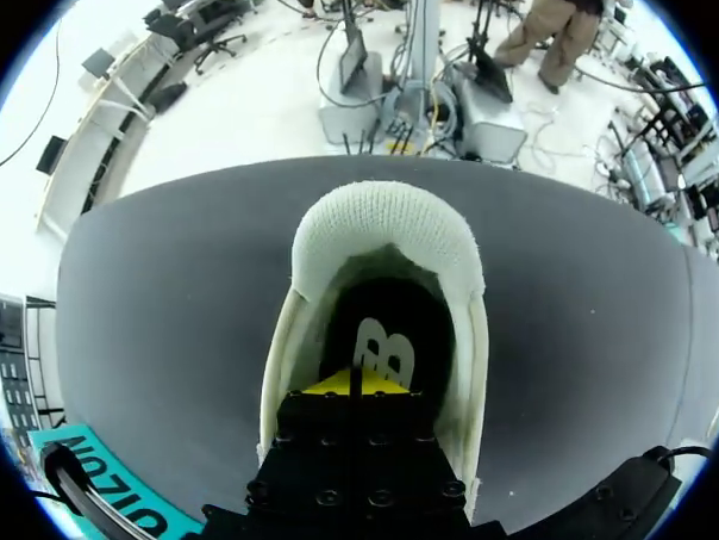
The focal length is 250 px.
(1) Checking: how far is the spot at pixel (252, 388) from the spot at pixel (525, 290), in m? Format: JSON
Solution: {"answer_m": 0.207}
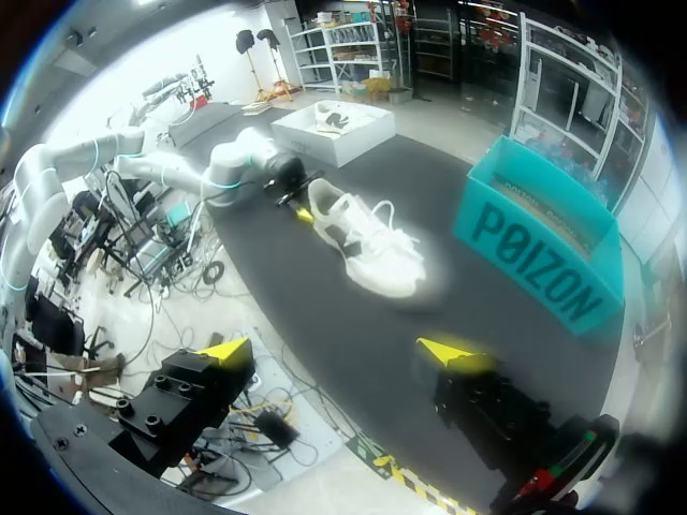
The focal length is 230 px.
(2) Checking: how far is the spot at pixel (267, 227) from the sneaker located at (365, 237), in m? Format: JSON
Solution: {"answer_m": 0.285}
